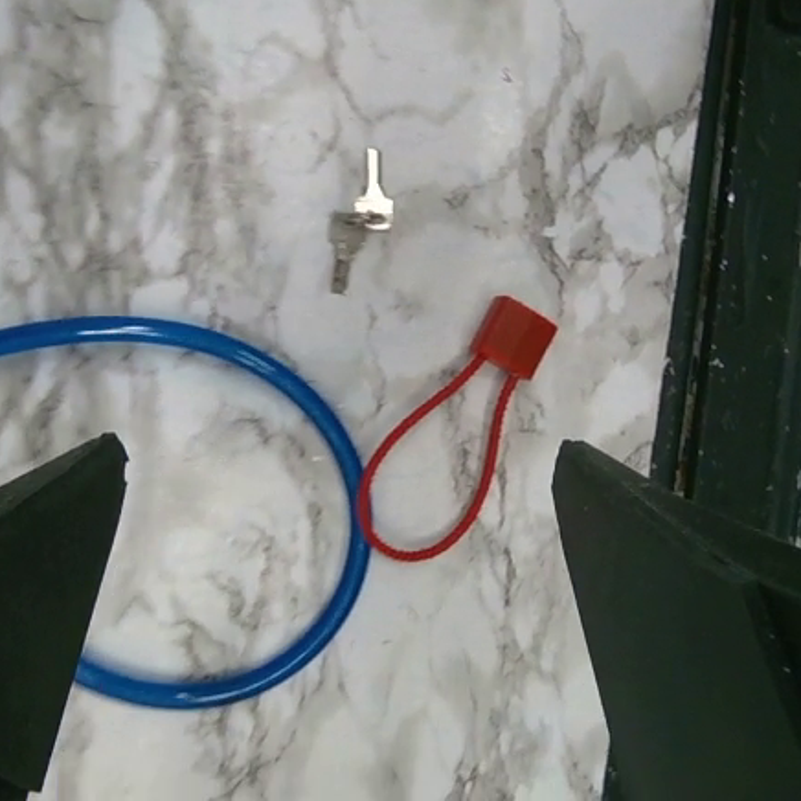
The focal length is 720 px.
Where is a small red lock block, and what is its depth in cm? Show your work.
Pixel: (513, 340)
Endpoints: (485, 321), (543, 353)
Span in the image = sqrt((543 - 485)**2 + (353 - 321)**2) = 66 px
True span ~ 3.3 cm
Depth = focal length * true span / span in the image = 720 * 3.3 / 66 = 36.0 cm
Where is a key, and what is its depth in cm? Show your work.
Pixel: (349, 232)
Endpoints: (348, 214), (348, 280)
Span in the image = 280 - 214 = 66 px
True span ~ 3.3 cm
Depth = focal length * true span / span in the image = 720 * 3.3 / 66 = 36.0 cm
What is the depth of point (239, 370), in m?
0.35
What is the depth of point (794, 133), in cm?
38.8
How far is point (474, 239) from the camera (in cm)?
36.6
